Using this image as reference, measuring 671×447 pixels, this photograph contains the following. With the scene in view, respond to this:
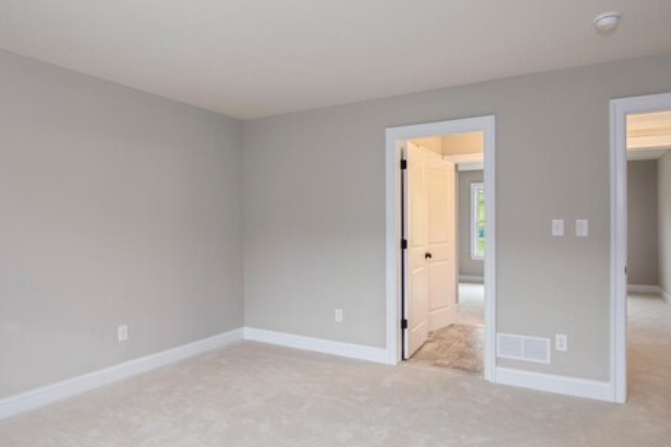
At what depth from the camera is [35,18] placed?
2.46 meters

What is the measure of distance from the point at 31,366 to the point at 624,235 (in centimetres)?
422

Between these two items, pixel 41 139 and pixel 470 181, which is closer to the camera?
pixel 41 139

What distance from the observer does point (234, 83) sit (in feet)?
11.7

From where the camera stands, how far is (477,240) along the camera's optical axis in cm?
936

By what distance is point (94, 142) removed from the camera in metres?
3.42

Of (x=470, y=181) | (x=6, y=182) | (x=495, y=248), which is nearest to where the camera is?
(x=6, y=182)

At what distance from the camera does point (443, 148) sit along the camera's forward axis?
5.37 m

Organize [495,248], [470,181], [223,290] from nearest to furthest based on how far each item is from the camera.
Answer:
[495,248], [223,290], [470,181]

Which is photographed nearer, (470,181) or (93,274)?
(93,274)

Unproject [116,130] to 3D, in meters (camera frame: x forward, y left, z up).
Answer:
(3.57, 1.76, 0.75)

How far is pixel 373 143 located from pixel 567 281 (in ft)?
6.51

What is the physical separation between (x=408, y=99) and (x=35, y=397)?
364 cm

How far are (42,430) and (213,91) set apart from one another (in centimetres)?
274

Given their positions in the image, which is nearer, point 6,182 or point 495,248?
point 6,182

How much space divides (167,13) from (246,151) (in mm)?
2427

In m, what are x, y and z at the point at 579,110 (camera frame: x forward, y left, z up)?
(3.18, -1.79, 0.83)

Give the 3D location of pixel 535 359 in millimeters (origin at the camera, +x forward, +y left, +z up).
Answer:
(3322, -1549, -1050)

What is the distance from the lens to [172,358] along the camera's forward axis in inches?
157

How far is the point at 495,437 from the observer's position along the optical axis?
99.4 inches

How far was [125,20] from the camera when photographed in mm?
2494

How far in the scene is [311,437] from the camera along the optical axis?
2.55m

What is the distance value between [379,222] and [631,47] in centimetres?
224
